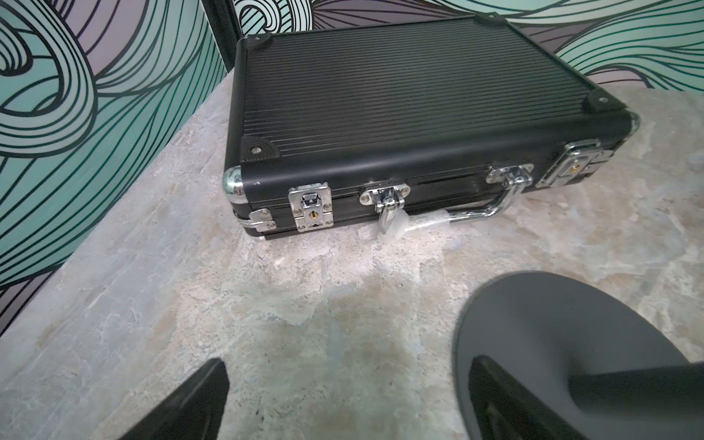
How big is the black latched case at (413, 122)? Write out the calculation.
Real span: about 29.2 cm
Opposite edges: (227, 140), (621, 103)
Apparent span = sqrt((621 - 227)^2 + (140 - 103)^2) = 396 px
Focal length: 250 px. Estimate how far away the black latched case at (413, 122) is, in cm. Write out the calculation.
Depth = focal length * real span / apparent span = 250 * 29.2 / 396 = 18.4 cm
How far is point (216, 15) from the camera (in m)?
0.35
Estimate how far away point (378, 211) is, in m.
0.17
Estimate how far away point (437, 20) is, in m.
0.28
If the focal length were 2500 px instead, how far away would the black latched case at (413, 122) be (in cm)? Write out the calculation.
Depth = focal length * real span / apparent span = 2500 * 29.2 / 396 = 184.3 cm
